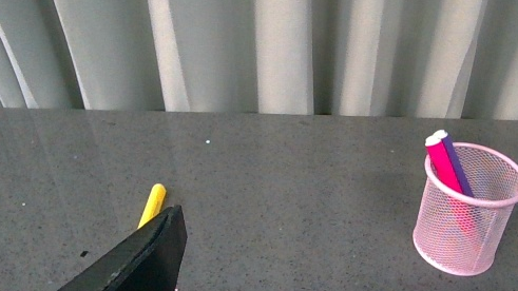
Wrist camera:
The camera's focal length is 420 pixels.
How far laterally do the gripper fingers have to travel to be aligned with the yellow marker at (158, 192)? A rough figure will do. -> 18 cm to the left, approximately.
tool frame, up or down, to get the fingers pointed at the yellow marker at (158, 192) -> The gripper should go down.
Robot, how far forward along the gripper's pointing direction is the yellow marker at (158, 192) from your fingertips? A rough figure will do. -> I'd say 30 cm.
